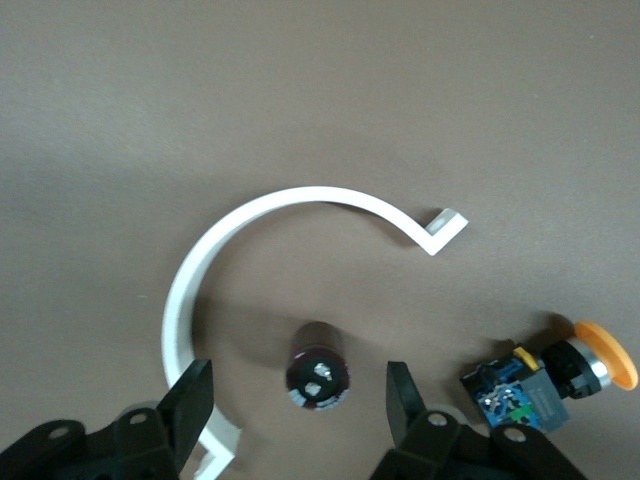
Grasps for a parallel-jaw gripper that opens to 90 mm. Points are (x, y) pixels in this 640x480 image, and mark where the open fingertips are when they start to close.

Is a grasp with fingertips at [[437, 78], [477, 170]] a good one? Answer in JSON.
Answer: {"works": false, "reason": "misses"}

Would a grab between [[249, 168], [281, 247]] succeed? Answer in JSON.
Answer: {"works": true}

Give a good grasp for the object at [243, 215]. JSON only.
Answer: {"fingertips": [[255, 179], [282, 232]]}

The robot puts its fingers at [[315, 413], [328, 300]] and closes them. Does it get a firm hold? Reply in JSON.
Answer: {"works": true}

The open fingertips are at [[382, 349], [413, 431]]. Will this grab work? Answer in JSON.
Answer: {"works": false, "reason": "misses"}

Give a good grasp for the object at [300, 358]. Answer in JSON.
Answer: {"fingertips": [[268, 355], [366, 359]]}

